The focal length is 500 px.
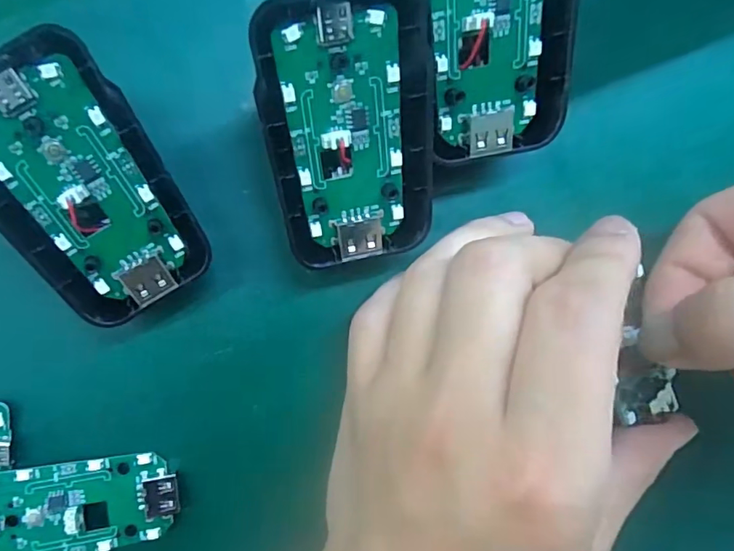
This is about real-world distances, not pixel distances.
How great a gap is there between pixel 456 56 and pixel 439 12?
1.2cm

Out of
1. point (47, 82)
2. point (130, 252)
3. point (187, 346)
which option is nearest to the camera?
point (47, 82)

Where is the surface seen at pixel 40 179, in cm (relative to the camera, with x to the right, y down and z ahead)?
(-8.6, -2.5, 12.4)

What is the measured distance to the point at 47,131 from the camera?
0.121 metres

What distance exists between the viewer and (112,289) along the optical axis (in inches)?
5.46

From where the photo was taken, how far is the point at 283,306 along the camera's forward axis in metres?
0.168

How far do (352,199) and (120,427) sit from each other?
4.26 inches

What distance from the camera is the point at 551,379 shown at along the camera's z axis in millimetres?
116

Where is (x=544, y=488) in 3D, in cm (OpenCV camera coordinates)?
(3.7, 4.6, 11.0)

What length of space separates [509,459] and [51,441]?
143mm

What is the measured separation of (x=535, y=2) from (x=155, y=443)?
17.5cm

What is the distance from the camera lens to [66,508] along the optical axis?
0.481 feet

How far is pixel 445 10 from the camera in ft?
0.482

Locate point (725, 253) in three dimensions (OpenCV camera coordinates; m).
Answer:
(0.102, -0.005, 0.162)

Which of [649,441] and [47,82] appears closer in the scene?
[47,82]

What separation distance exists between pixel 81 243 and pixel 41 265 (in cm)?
1.2

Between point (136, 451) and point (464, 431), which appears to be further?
point (136, 451)

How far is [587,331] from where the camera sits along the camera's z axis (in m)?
0.119

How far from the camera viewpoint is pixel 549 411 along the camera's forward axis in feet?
0.375

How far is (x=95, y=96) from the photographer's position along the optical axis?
12.3 cm

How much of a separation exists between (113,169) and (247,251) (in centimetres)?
4.9

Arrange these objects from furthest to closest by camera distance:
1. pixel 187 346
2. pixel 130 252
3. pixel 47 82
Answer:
1. pixel 187 346
2. pixel 130 252
3. pixel 47 82

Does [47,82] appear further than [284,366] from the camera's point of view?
No
